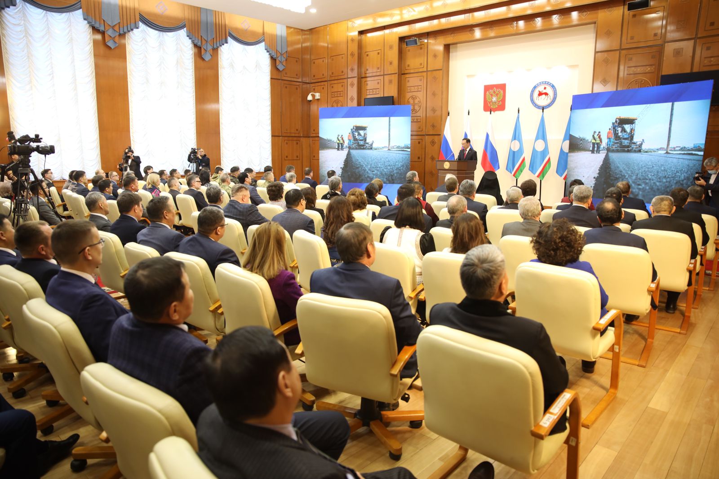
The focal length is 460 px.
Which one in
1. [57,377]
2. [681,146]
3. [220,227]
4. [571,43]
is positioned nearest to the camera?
[57,377]

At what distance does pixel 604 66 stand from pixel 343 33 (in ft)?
24.5

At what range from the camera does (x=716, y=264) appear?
538 centimetres

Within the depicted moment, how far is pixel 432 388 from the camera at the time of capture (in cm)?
195

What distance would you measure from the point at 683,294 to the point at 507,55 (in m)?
7.57

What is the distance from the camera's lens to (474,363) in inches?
67.5

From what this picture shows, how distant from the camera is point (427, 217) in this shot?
481cm

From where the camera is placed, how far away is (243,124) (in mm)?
13859

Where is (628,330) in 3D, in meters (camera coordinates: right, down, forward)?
(2.48, 0.83, 4.21)

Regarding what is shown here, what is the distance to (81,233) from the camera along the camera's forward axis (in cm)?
241

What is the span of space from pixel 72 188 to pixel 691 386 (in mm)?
9458

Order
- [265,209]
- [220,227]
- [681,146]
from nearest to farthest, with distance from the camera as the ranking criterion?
1. [220,227]
2. [265,209]
3. [681,146]

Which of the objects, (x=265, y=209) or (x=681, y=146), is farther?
(x=681, y=146)

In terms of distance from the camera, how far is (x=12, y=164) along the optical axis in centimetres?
646

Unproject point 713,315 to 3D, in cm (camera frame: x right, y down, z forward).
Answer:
(353, 75, 456)

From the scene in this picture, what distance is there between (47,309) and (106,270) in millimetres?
2244

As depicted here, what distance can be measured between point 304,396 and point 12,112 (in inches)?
431

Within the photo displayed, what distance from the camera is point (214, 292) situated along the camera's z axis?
3.15 m

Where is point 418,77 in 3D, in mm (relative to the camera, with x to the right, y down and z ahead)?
(1578, -4347, 12328)

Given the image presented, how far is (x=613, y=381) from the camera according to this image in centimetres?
306

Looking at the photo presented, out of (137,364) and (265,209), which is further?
(265,209)

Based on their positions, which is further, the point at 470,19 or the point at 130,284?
the point at 470,19

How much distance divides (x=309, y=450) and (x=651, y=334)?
358cm
